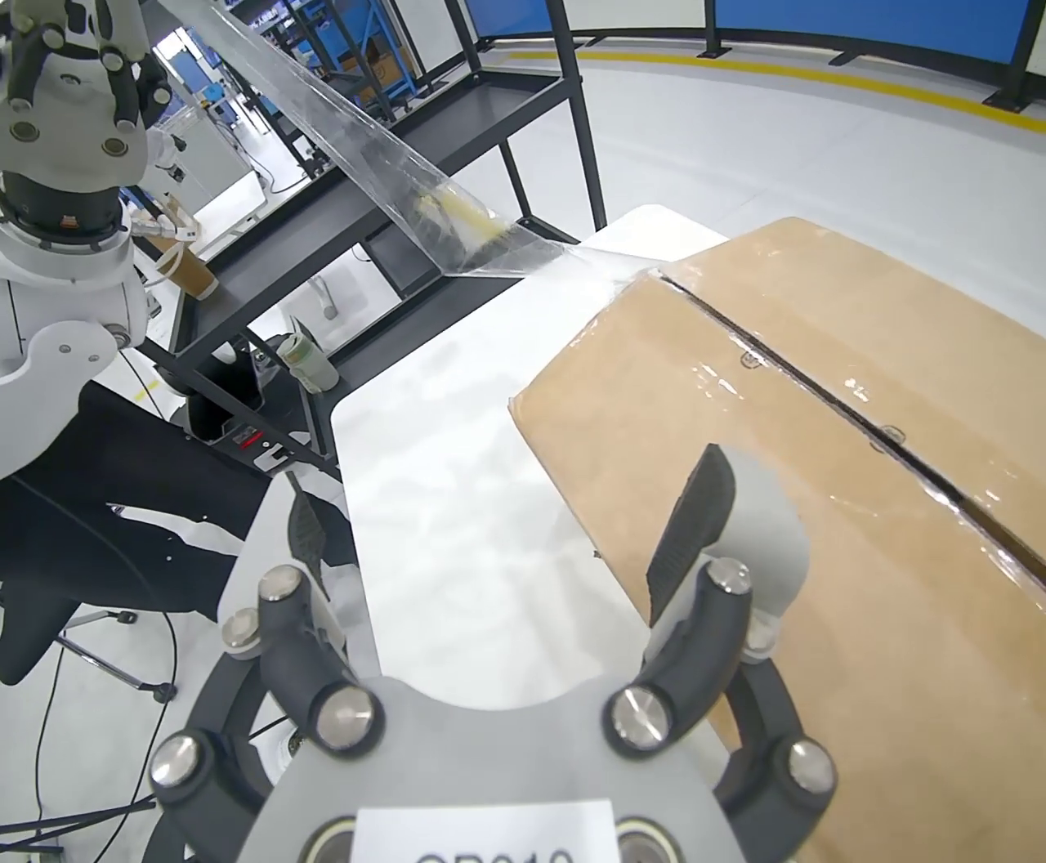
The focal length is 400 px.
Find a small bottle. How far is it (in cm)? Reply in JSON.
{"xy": [306, 363], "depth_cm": 84.6}
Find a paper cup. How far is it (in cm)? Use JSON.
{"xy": [192, 273], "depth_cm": 64.3}
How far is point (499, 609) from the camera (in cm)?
35.6
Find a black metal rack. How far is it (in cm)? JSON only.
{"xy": [458, 139], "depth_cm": 63.1}
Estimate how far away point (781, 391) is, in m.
0.195
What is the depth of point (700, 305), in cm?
23.9
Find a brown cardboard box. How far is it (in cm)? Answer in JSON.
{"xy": [817, 368], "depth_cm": 19.5}
